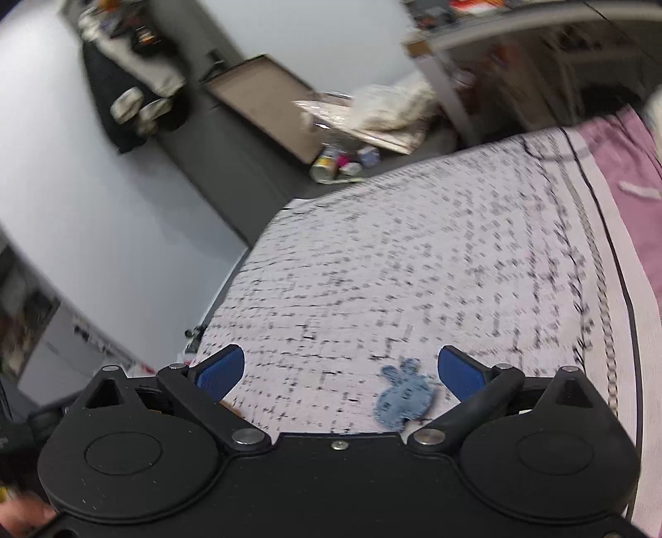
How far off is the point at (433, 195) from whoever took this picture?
45.9cm
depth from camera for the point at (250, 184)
143.7cm
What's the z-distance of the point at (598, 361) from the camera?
18.5cm
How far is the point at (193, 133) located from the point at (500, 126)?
130.4cm
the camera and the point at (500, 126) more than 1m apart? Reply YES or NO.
NO
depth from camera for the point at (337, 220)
58.7cm
